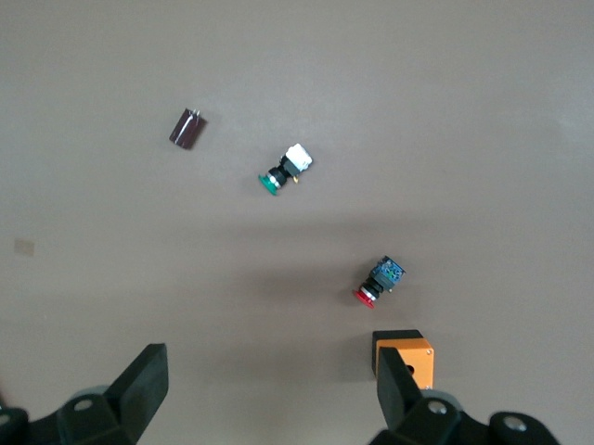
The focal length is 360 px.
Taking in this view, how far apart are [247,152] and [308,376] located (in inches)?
14.82

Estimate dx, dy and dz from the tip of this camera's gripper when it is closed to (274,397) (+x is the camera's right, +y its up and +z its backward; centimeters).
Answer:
(-3.1, -23.1, -43.5)

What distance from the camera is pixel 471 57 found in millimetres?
516

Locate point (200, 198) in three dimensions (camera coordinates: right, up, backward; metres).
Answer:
(-0.150, 0.038, -0.543)

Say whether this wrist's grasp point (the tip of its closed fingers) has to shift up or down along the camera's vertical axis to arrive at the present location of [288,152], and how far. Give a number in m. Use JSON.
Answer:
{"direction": "up", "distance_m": 0.161}

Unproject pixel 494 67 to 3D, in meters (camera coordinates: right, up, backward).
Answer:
(0.284, 0.229, -0.518)

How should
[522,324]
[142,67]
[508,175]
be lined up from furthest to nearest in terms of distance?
[522,324], [508,175], [142,67]

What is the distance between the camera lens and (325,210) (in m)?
0.549

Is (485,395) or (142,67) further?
(485,395)

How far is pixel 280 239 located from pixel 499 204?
0.343 meters

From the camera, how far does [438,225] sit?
555 millimetres

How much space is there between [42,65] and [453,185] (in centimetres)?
62.7

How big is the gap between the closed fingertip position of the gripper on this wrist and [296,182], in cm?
38.9

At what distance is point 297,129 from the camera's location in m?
0.529

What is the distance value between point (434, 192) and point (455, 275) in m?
0.139

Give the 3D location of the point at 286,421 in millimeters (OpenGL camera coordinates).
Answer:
(-22, -336, -607)

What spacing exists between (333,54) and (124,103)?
31.1 cm

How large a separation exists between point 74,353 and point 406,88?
66.8cm

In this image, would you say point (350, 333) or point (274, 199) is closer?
point (274, 199)

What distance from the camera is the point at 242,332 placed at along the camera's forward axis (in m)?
0.579

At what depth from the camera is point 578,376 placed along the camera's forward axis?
60.0 centimetres

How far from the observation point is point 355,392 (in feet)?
1.967

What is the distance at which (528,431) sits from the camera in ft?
0.302

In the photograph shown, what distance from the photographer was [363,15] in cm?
50.5

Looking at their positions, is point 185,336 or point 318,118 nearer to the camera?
point 318,118

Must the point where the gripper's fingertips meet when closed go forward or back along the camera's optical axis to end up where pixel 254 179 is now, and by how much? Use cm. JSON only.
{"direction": "forward", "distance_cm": 37.6}

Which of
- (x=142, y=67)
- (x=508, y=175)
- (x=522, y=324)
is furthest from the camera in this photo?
(x=522, y=324)
